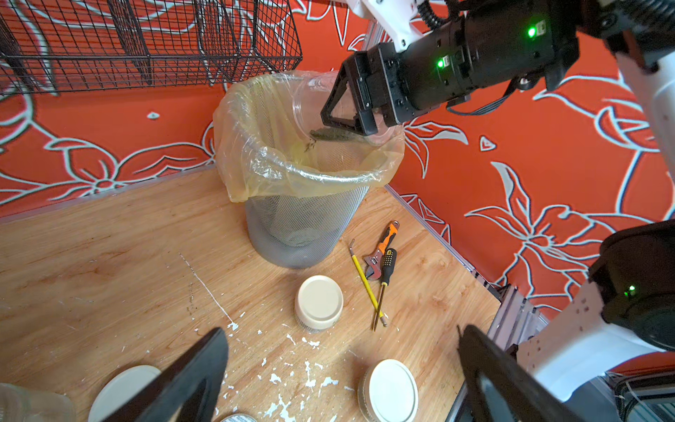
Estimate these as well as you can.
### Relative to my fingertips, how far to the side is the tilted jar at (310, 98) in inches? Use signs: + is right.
-2.3

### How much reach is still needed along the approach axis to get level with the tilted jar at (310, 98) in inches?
16.8

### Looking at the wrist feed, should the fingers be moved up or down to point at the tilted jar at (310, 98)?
up

